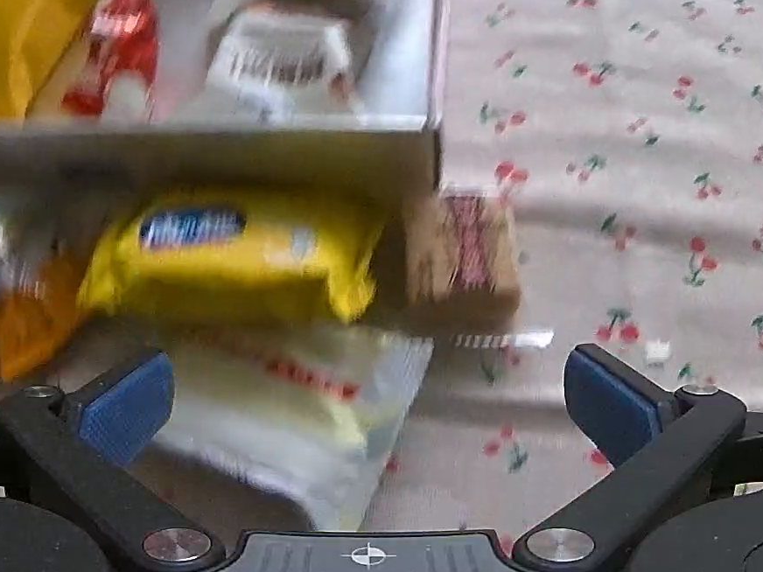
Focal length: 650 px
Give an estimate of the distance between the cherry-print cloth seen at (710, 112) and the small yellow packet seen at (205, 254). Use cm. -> approximately 20 cm
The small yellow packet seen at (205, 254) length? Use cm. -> approximately 9 cm
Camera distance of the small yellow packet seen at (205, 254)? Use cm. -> approximately 19 cm
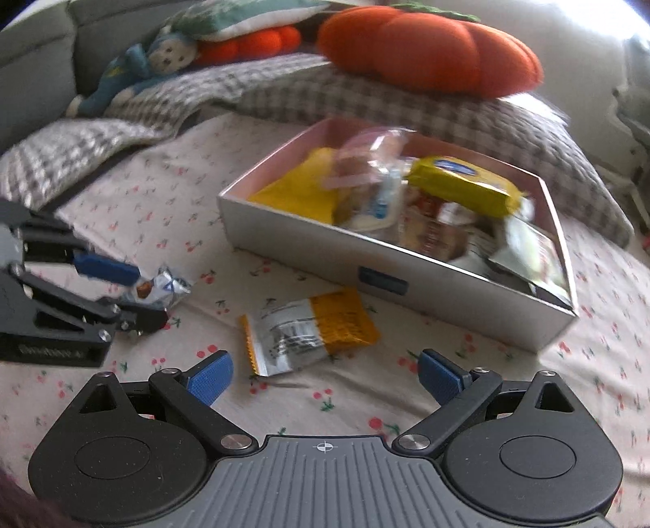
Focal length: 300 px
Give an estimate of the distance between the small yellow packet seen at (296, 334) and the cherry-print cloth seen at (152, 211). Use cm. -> approximately 22 cm
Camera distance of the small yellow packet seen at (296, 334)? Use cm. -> approximately 17 cm
